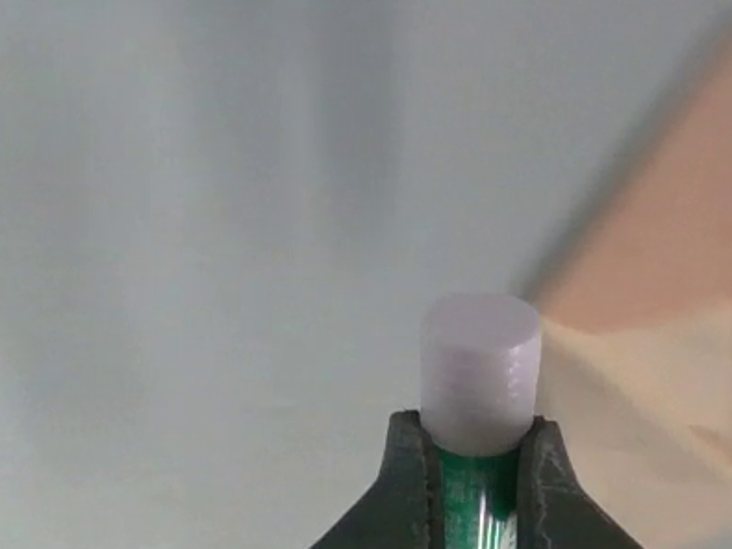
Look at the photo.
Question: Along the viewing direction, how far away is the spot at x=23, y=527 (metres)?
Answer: The depth is 0.196 m.

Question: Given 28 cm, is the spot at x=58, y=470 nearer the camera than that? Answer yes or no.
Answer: yes

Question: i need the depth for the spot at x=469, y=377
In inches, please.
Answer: Depth: 4.6 in.

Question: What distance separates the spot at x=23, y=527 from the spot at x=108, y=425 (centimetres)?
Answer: Roughly 3.1 cm.

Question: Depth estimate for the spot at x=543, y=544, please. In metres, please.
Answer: Somewhere near 0.084 m.

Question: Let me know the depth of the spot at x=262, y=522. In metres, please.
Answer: Roughly 0.219 m from the viewpoint.

